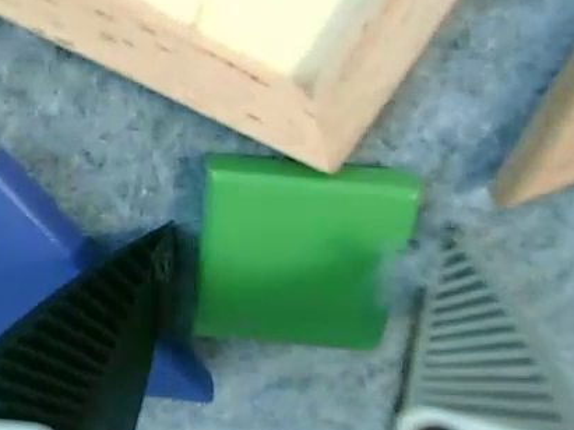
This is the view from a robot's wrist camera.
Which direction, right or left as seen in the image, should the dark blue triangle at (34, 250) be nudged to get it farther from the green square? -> Left.
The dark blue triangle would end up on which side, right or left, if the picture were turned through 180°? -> Right.
